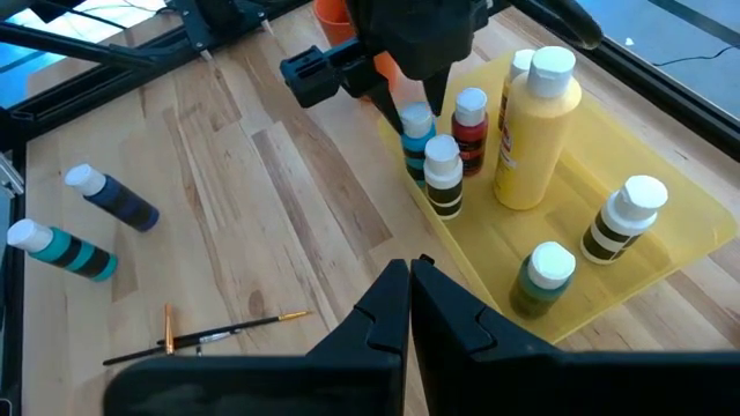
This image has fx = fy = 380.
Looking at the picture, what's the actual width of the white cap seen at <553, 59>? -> 1.0 inches
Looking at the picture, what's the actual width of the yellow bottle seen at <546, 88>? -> 1.8 inches
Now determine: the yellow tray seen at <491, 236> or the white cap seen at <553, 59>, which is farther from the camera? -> the yellow tray
